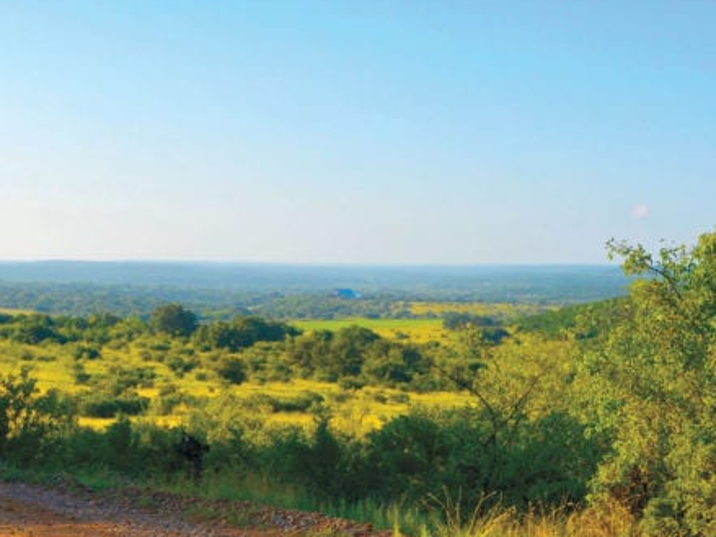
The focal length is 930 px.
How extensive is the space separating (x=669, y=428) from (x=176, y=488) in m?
8.36

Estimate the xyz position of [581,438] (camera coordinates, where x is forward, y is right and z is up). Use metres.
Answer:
(14.94, 3.61, -2.72)

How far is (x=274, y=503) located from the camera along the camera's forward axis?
49.7ft

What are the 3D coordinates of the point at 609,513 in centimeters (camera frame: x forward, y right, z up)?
(1314, 356, -343)

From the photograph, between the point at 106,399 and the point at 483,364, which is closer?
the point at 483,364

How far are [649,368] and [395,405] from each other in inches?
1283

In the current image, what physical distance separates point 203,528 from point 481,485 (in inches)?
172

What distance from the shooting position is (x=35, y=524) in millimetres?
13881

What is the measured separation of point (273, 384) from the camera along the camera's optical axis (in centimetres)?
5910

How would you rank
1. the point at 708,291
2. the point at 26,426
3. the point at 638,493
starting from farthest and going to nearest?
the point at 26,426
the point at 708,291
the point at 638,493

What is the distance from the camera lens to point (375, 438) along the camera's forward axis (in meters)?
17.2

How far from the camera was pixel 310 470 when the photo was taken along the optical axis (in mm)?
17117

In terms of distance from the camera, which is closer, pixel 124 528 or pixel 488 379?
pixel 124 528

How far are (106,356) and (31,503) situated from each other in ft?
186

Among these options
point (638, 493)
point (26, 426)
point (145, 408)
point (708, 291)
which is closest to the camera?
point (638, 493)

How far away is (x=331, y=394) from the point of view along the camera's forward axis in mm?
53337

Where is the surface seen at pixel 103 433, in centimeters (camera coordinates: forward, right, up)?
(2112, -532, -346)

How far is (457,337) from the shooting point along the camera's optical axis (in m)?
19.9

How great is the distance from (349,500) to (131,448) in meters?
5.68

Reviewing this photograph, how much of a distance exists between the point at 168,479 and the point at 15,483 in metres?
2.59

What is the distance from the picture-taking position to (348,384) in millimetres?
58072

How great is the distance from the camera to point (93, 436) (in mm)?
20521

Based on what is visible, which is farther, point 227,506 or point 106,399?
point 106,399
